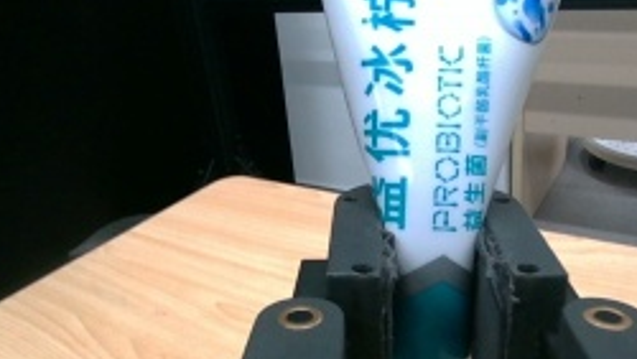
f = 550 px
Determine whether pixel 480,327 is positioned farther from the camera than pixel 16,281. no
Where along the depth axis is pixel 457,347, counting from the camera? Measure in centimeters. A rough figure will do. 9
Along the viewing direction, how far away is pixel 594,47? Measure in centimeters. A rough figure will do. 119
Give me the direct distance from pixel 289,26 to pixel 457,347. Measure in centimeters. A rough figure will do. 158
